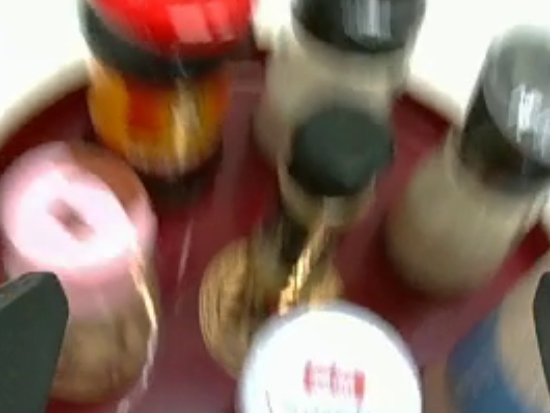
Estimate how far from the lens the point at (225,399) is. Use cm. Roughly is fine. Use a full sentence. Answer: The point at (225,399) has a depth from the camera of 35cm.
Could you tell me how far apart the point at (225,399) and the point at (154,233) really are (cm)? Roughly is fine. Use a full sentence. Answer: The actual distance between the point at (225,399) and the point at (154,233) is close to 9cm.
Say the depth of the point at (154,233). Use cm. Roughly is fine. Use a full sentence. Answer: The range from the camera to the point at (154,233) is 39cm.
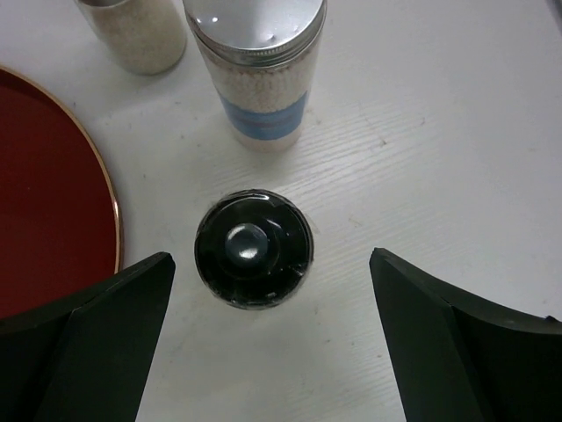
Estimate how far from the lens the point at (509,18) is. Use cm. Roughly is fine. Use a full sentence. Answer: The point at (509,18) has a depth from the camera of 29cm.
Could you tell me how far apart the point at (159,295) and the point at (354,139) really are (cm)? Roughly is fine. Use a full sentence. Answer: The actual distance between the point at (159,295) and the point at (354,139) is close to 21cm.
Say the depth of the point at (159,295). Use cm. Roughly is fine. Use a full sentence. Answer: The range from the camera to the point at (159,295) is 13cm.
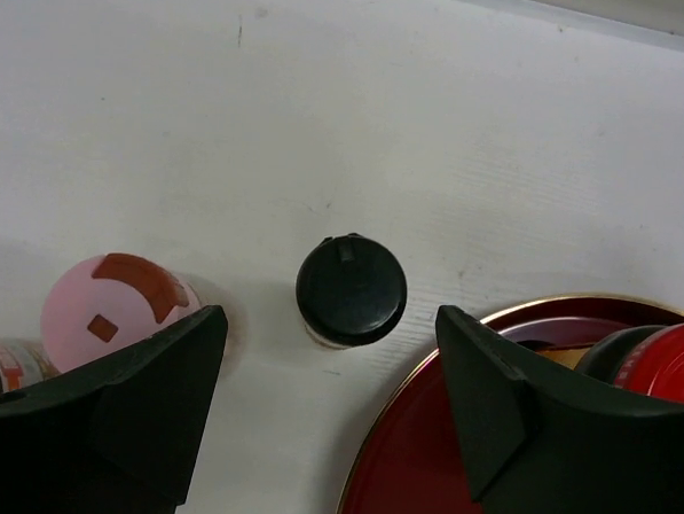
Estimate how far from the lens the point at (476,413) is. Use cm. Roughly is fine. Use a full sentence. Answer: The point at (476,413) has a depth from the camera of 11cm.
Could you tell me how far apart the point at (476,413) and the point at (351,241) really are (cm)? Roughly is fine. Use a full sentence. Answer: The actual distance between the point at (476,413) and the point at (351,241) is close to 8cm.
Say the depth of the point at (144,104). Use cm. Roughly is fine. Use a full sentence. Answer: The range from the camera to the point at (144,104) is 29cm.
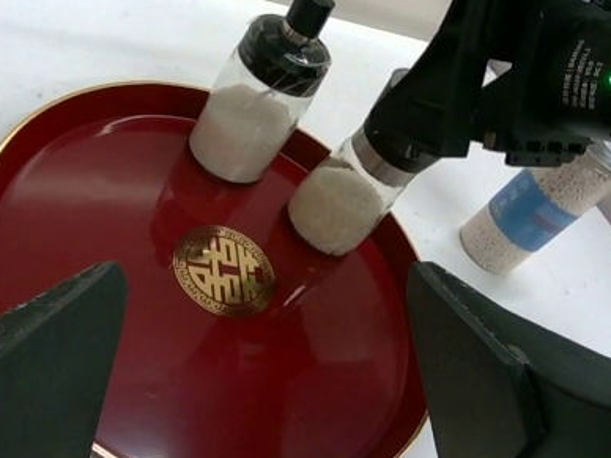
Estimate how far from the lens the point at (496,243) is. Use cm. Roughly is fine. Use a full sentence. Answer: The point at (496,243) has a depth from the camera of 53cm.
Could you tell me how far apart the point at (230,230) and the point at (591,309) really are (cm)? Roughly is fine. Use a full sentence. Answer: The actual distance between the point at (230,230) and the point at (591,309) is close to 37cm.
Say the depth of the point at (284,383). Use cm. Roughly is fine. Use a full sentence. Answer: The range from the camera to the point at (284,383) is 36cm.
